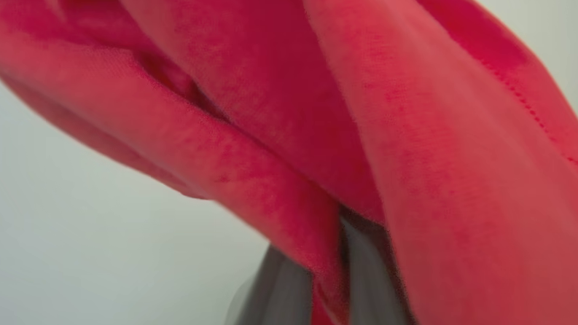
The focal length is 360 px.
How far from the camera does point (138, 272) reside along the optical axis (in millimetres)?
582

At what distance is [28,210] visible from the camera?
496 millimetres

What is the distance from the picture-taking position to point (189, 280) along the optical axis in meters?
0.612

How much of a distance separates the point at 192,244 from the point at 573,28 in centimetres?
74.1

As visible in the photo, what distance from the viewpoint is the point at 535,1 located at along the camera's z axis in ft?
1.790

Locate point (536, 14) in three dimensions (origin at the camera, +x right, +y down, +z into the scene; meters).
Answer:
(0.406, -0.244, 0.555)

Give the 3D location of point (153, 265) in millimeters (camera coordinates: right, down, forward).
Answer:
(-211, 161, 583)

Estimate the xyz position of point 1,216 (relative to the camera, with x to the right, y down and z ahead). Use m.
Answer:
(-0.376, 0.071, 0.490)

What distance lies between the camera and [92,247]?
0.542 meters

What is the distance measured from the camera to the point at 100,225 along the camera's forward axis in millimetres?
532

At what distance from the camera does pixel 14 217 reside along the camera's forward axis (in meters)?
0.495

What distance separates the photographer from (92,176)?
49.9 centimetres

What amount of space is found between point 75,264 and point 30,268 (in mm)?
57

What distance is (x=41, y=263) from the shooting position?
1.749ft
